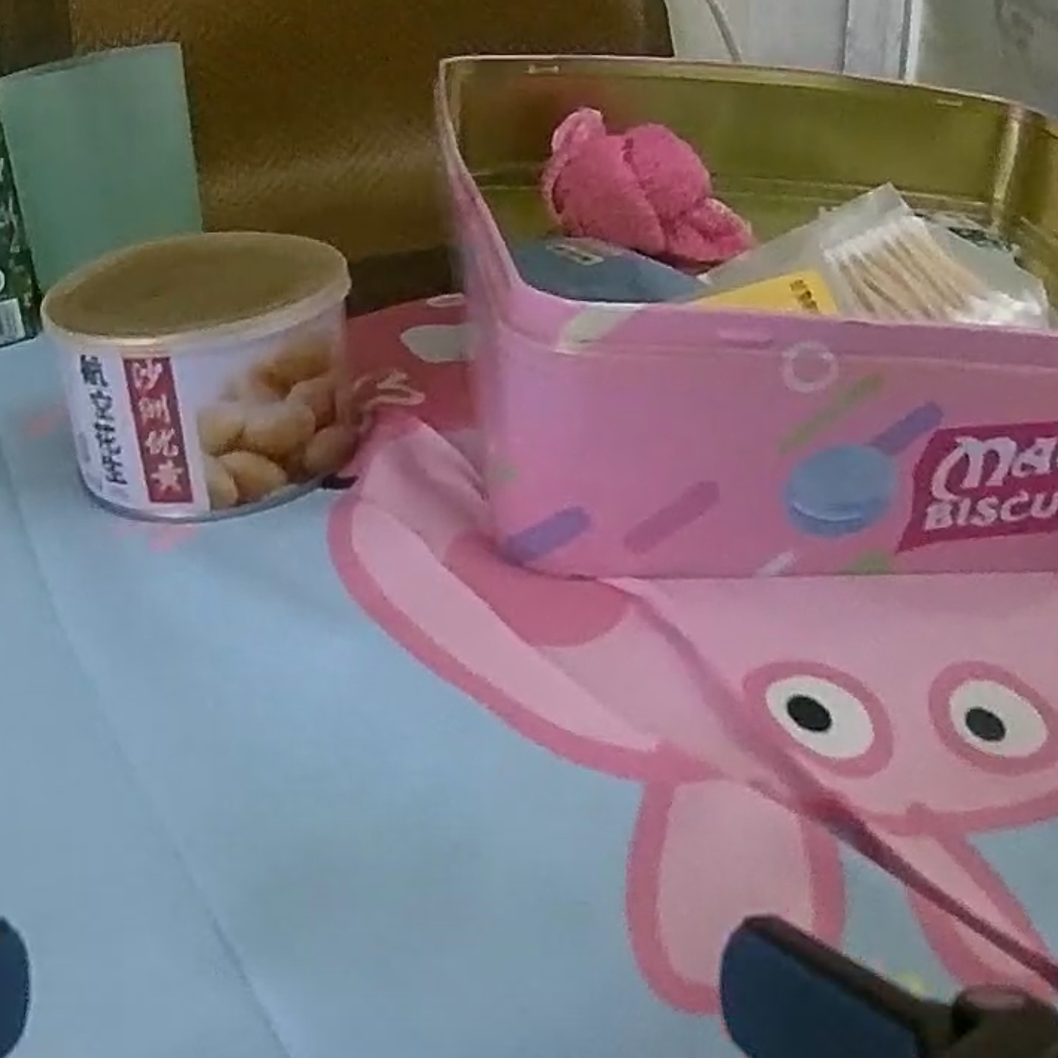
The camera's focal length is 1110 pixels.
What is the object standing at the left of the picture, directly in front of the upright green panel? It is a short, round container with a lid and a picture of nuts on its label.
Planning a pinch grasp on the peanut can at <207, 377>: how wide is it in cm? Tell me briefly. Close to 7.6 centimetres.
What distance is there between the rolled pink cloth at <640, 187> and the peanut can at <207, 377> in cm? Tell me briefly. Approximately 21.5 centimetres.
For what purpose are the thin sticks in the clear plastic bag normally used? Cleaning or applying substances
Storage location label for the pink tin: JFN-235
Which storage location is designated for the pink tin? Location JFN-235
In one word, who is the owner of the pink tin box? Unknown
